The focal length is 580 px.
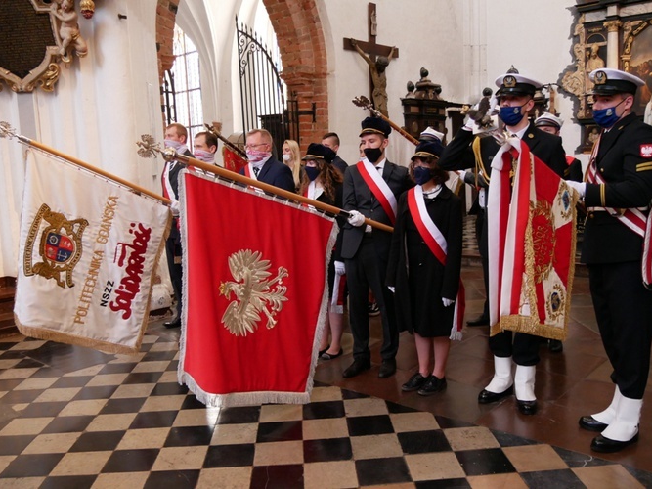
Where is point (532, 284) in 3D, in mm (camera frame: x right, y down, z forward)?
(1061, 204, 2971)

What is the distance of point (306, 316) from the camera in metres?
3.34

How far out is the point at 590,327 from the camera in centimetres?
494

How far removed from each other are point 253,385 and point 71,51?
13.3 feet

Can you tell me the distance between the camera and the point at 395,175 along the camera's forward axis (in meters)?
3.97

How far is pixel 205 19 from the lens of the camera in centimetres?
1514

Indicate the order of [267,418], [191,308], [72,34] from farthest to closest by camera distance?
[72,34]
[267,418]
[191,308]

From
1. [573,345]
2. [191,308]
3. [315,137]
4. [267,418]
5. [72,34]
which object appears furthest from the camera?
[315,137]

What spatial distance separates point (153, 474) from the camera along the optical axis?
2893 mm

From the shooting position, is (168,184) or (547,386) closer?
(547,386)

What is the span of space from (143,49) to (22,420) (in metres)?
3.68

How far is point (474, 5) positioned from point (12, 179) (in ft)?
32.5

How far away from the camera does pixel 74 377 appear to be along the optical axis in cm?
429

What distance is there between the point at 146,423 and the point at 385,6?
8148 millimetres

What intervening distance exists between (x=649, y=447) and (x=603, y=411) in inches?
12.8

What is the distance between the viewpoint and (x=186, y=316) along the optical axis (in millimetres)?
2915

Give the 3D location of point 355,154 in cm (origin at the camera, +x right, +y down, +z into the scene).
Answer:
(46, -142, 907)

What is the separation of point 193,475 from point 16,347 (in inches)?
119

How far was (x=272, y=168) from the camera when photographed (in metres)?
4.27

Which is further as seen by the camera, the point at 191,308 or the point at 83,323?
the point at 83,323

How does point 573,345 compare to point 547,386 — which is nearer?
point 547,386

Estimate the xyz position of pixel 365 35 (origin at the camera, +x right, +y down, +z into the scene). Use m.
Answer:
(0.62, -3.30, 9.15)

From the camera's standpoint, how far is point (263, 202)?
10.4 ft
